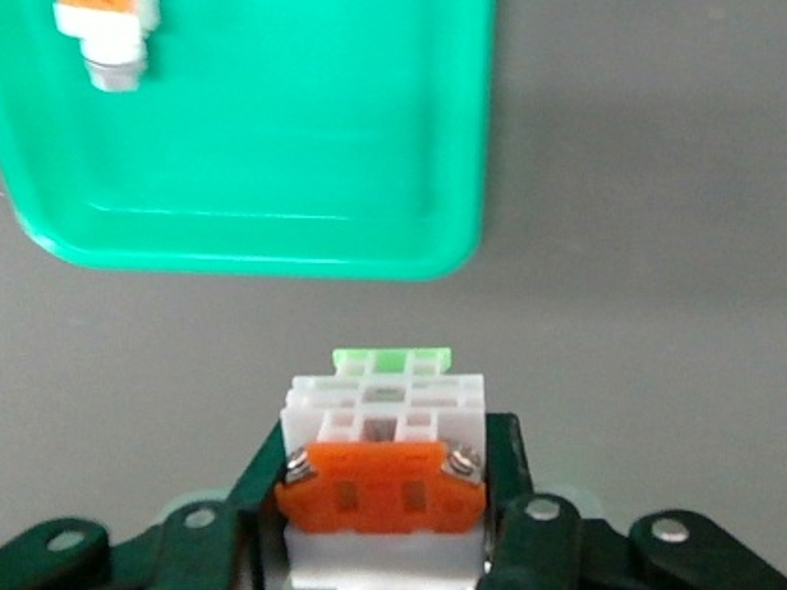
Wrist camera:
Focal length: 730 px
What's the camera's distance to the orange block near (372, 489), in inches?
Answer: 4.9 in.
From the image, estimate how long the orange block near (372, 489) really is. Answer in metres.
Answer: 0.038 m.
